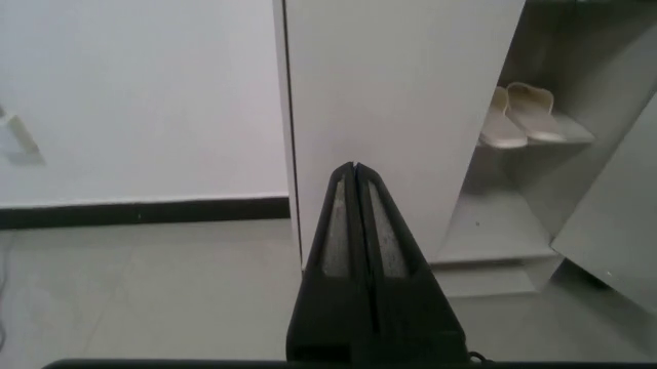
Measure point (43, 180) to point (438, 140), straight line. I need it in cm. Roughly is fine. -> That's roughly 83 cm.
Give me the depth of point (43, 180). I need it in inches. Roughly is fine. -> Roughly 29 in from the viewpoint.
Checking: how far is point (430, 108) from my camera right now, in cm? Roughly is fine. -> About 39 cm from the camera.
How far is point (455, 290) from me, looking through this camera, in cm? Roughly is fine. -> Estimated at 69 cm.
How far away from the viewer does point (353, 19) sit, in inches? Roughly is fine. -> 13 in from the camera.
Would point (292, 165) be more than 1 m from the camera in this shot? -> Nope.
